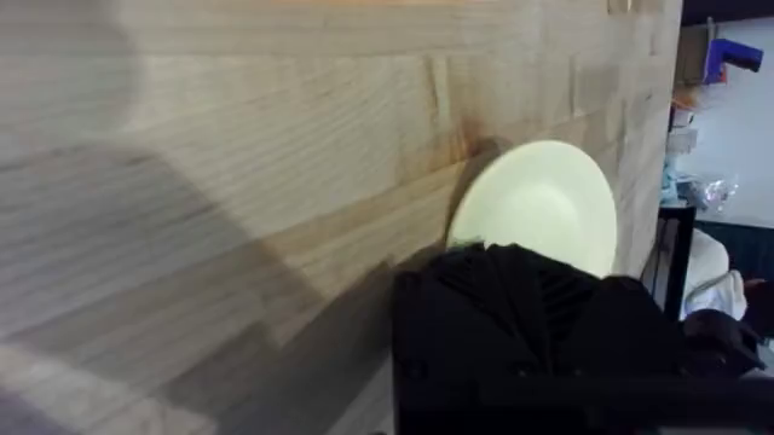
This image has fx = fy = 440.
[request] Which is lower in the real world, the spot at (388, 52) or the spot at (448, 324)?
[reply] The spot at (388, 52).
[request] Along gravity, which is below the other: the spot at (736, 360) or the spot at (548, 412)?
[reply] The spot at (548, 412).
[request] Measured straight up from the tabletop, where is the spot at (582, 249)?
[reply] 4.6 centimetres.
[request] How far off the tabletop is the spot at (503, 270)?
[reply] 4.6 centimetres.
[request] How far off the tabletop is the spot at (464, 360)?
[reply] 5.5 centimetres.
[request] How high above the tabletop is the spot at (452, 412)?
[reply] 5.9 centimetres.
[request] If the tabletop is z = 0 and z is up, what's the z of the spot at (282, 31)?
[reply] 0.0 centimetres.
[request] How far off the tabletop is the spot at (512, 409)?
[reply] 6.9 centimetres.
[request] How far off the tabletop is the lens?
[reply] 9.4 centimetres.
